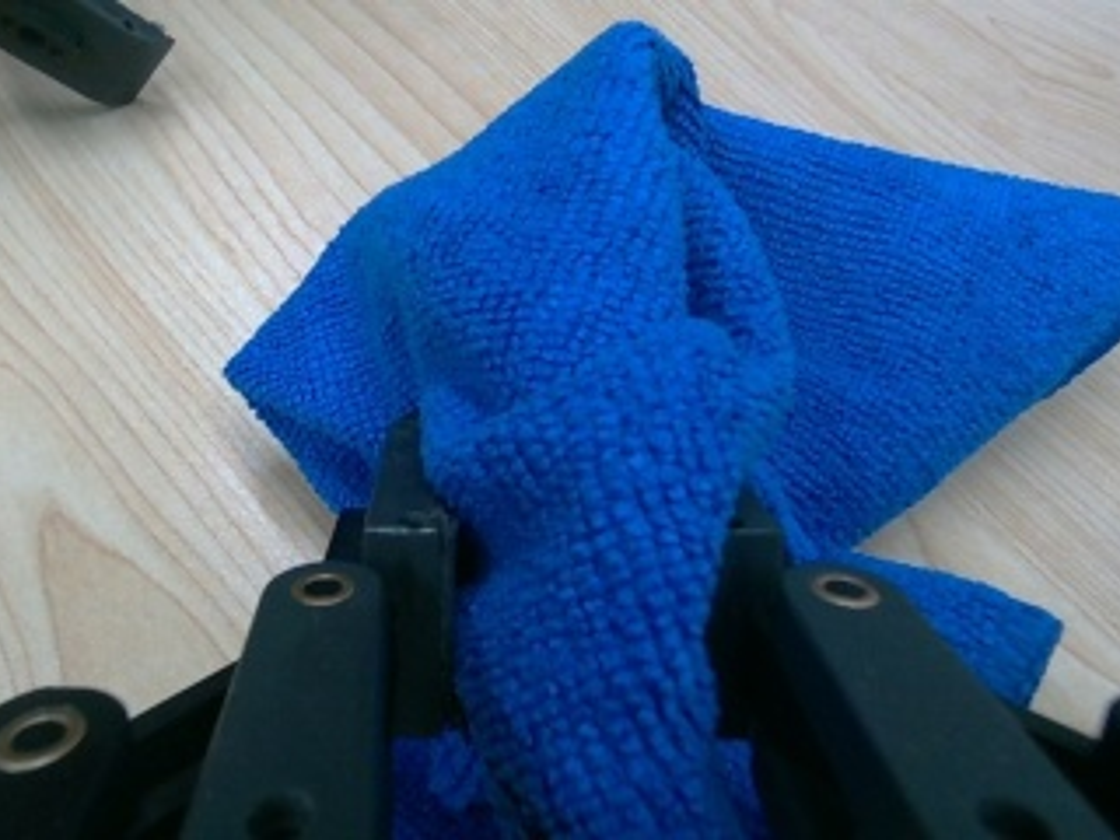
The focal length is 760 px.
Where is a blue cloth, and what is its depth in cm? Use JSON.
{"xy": [610, 250], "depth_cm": 8.4}
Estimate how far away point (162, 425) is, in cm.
14.8
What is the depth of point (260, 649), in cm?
6.1
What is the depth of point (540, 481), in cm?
7.5
